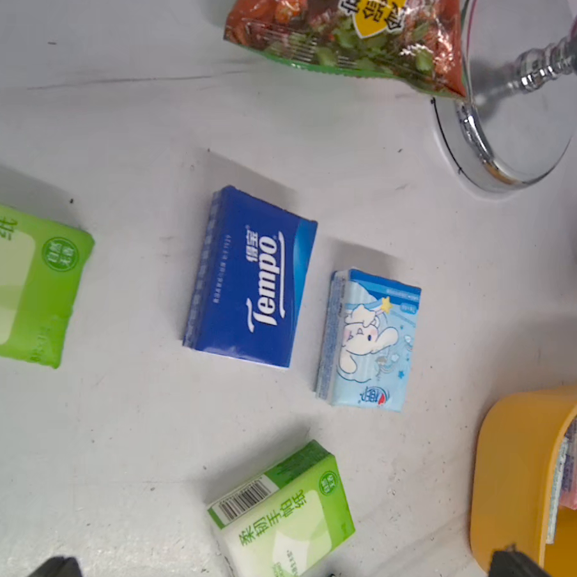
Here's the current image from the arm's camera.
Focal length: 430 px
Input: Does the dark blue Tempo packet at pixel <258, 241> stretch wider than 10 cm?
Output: No
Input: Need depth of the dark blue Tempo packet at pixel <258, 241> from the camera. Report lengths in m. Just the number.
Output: 0.204
